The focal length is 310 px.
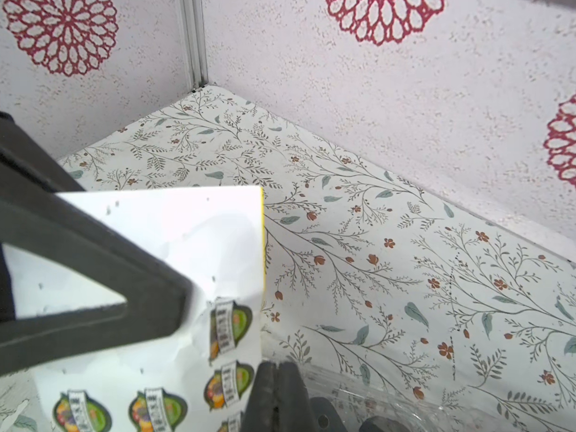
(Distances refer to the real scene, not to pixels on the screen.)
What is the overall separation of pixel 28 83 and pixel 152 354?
60.2 cm

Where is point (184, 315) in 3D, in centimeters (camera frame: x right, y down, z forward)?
(-3.0, 2.7, 9.0)

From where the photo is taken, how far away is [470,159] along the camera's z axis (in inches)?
20.06

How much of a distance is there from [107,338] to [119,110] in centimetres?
68.1

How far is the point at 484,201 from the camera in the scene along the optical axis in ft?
1.734

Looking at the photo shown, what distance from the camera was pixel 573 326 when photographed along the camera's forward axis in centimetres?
40.5

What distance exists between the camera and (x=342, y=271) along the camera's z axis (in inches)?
16.77

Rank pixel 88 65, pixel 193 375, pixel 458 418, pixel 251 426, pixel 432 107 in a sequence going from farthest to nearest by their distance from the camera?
pixel 88 65 → pixel 432 107 → pixel 458 418 → pixel 193 375 → pixel 251 426

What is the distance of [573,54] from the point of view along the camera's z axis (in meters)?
0.375

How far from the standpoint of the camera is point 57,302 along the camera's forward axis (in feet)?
0.291

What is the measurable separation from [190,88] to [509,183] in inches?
27.25

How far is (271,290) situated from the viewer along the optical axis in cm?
39.8

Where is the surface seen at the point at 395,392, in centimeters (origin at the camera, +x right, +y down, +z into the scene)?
(11.1, 17.1, 33.8)

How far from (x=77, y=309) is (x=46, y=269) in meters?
0.013

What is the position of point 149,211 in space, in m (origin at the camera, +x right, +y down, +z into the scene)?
(-0.038, -0.001, 0.084)

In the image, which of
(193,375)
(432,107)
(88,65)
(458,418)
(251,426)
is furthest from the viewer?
(88,65)

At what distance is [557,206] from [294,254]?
396 mm

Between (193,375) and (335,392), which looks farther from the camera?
(335,392)

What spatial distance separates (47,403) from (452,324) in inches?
15.99

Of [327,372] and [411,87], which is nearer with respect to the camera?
[327,372]

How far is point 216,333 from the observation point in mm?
96

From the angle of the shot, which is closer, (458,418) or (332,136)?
(458,418)

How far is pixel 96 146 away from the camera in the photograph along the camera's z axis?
54.5 centimetres
